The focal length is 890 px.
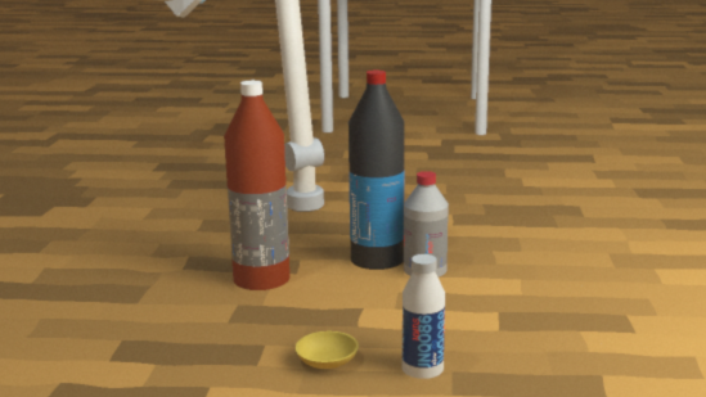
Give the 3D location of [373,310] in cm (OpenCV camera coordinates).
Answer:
(3.0, 16.2, 128.5)

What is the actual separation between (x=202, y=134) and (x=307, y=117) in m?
0.628

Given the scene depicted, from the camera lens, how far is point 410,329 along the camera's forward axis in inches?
42.89

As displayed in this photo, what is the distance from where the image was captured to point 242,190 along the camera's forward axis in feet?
4.279

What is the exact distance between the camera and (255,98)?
1285mm

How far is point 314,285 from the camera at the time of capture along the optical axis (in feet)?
4.484

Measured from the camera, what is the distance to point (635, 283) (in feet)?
4.440

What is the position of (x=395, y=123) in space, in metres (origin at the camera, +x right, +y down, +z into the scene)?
(0.065, -0.114, 1.351)

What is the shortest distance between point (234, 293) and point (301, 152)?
0.379m

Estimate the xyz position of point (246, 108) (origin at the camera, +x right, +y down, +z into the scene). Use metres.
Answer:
(-0.153, -0.130, 1.285)

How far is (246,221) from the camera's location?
1319 mm

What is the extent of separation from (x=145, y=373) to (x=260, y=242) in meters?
0.278

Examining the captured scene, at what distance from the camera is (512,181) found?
5.976ft

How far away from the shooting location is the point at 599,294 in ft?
4.324

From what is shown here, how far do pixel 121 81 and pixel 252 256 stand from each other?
64.01 inches

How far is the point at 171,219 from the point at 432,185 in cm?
54.4

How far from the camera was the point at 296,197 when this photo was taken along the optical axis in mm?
1661
